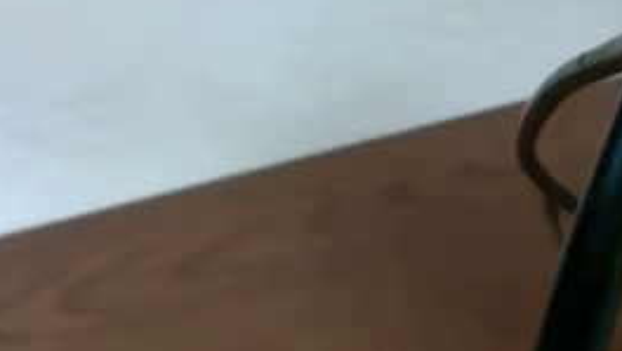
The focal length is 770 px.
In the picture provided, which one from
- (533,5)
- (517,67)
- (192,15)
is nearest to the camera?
(192,15)

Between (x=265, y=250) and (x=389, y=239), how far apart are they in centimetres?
12.3

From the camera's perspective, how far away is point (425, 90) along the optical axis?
0.804 m

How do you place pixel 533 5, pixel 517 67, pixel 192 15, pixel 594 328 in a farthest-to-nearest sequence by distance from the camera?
pixel 517 67, pixel 533 5, pixel 192 15, pixel 594 328

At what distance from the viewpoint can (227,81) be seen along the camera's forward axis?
2.489 ft

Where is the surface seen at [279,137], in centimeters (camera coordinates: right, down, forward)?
(-2.8, -3.8, 81.7)

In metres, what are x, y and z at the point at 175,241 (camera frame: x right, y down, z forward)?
(-0.130, 0.067, 0.809)

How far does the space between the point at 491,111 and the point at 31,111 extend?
1.481 feet

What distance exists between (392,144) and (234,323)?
0.256 m

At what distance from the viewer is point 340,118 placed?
81.5 cm

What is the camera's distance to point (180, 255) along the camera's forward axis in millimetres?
794

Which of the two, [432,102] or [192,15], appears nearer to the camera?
[192,15]

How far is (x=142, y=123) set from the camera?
0.776m

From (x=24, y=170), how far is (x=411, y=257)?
1.226 ft

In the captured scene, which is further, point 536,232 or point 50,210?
point 50,210

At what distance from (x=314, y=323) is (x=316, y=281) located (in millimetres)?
46

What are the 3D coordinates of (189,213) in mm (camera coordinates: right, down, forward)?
(-119, 40, 829)

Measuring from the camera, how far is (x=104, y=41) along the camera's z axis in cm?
70.9

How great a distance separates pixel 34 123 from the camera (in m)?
0.758

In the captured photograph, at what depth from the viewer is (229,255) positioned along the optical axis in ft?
2.565

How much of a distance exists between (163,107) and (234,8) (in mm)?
125

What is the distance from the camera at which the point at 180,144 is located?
2.635 ft
